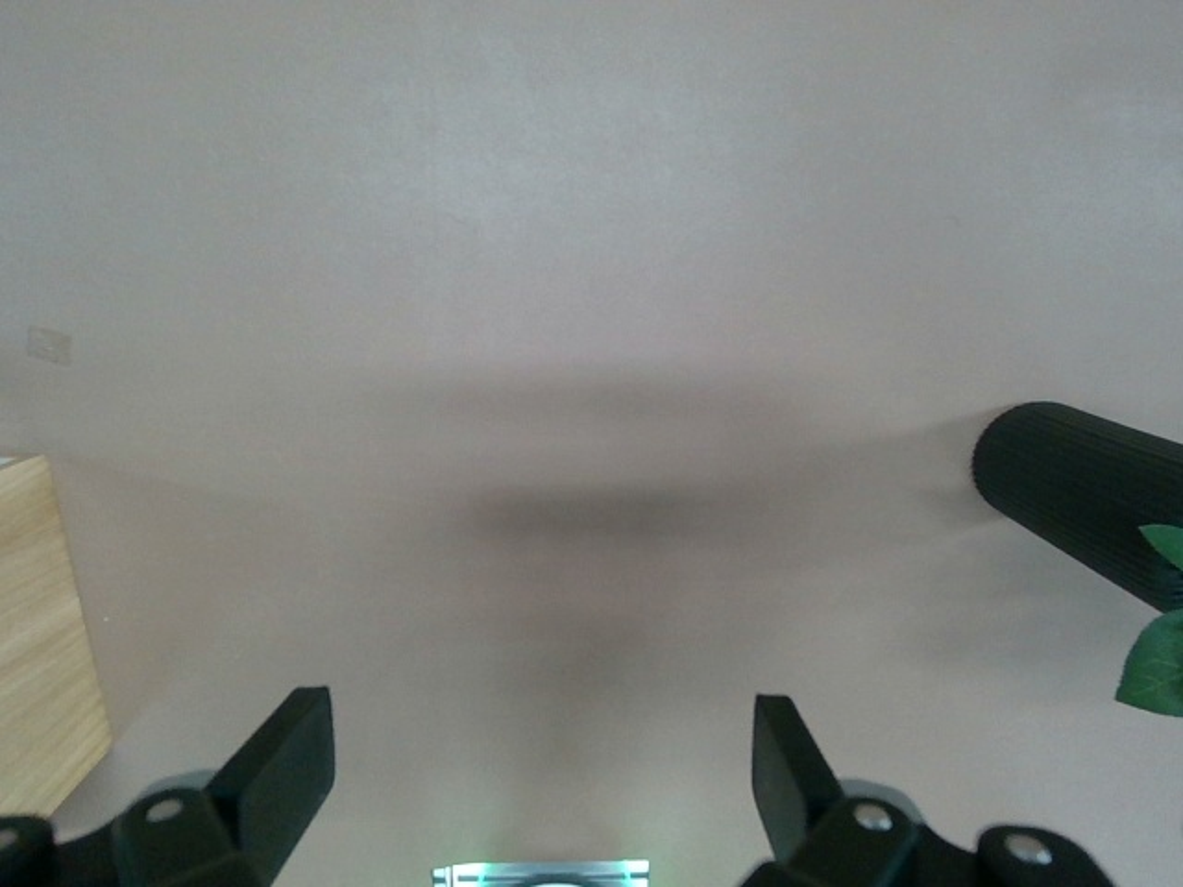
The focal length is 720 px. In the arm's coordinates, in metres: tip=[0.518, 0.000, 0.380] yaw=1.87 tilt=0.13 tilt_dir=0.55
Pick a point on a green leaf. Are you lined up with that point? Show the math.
Green leaf: pixel (1152, 679)
Going straight down, the gripper lands at: (559, 405)
Gap right in the picture: about 0.271 m
Gap up in the picture: about -0.088 m
Picture right, in the arm's axes = (cos(yaw), sin(yaw)) = (cos(1.87), sin(1.87)) = (-0.295, 0.956)
Picture up, in the arm's axes = (-sin(yaw), cos(yaw)) = (-0.956, -0.295)
Move = gap right * picture right + gap up * picture up = 0.271 * (-0.295, 0.956) + (-0.088) * (-0.956, -0.295) = (0.004, 0.285) m
New position = tip + move = (0.518, 0.000) + (0.004, 0.285) = (0.522, 0.285) m
Distance to move = sqrt(0.004^2 + 0.285^2) = 0.285 m
Lined up (within 0.02 m)? 0.285 >= 0.02, so no
